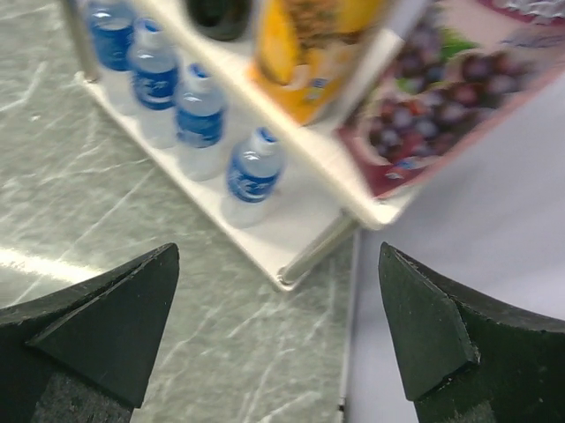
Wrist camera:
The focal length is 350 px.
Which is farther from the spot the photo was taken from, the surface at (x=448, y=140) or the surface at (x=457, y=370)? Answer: The surface at (x=448, y=140) lies farther out.
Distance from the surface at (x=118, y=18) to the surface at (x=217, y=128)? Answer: I'd say 179 mm.
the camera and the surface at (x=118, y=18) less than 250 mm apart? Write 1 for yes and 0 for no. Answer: 0
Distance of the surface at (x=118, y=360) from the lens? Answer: It's about 99 mm away.
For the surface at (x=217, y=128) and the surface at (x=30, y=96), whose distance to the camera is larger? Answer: The more distant is the surface at (x=30, y=96).
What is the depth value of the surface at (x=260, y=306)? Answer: About 563 mm.
